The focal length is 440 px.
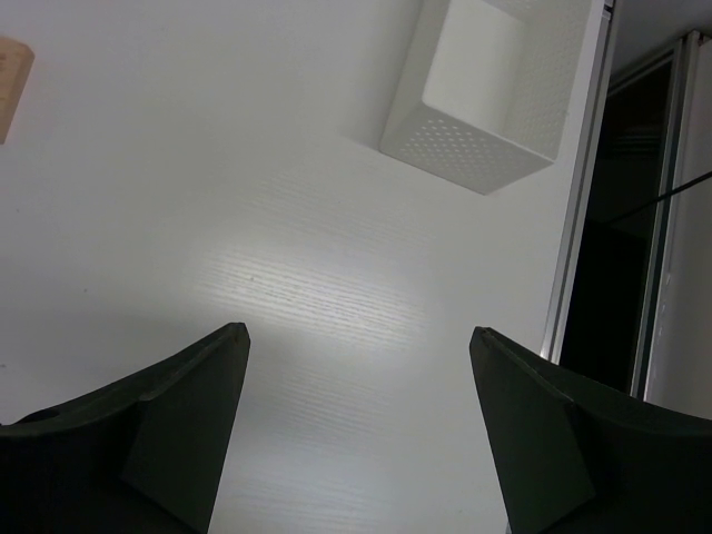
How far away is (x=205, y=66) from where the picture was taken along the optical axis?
368 mm

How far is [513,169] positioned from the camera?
36.6cm

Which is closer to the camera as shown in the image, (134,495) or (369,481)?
(134,495)

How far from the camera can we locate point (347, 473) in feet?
1.227

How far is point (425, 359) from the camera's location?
1.317 feet

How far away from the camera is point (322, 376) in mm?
375

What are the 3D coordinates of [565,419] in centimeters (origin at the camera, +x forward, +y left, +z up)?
(7.9, -3.7, -2.7)

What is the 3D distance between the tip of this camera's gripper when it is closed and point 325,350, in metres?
0.235

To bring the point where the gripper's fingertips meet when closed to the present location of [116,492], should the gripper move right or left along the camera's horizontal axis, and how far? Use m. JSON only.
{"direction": "left", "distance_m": 0.038}

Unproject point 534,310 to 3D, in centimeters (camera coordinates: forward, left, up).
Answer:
(43.8, -17.1, -3.9)

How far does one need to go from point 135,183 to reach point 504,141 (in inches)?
11.40

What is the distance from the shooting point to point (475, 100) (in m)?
0.438

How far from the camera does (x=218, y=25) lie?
374 millimetres

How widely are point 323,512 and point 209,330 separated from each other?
0.588ft

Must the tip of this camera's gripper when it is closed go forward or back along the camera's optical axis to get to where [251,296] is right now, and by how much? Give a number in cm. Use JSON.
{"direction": "forward", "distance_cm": 21.5}

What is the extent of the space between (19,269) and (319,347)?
23.4 cm

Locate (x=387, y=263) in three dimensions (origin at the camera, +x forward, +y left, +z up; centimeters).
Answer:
(39.9, -2.1, 0.8)

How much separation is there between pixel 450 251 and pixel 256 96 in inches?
8.81

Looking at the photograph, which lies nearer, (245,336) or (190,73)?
(245,336)

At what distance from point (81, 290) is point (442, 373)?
0.307m

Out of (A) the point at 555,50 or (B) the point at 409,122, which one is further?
(A) the point at 555,50

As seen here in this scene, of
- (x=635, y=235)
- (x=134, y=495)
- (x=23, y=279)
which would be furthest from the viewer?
(x=635, y=235)

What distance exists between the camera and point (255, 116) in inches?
14.82

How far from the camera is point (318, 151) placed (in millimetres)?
389

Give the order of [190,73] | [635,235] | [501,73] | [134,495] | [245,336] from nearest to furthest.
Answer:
1. [134,495]
2. [245,336]
3. [190,73]
4. [501,73]
5. [635,235]

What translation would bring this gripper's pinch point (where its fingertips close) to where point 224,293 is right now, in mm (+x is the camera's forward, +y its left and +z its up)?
(209, 112, 4)

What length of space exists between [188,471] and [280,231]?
0.947 feet
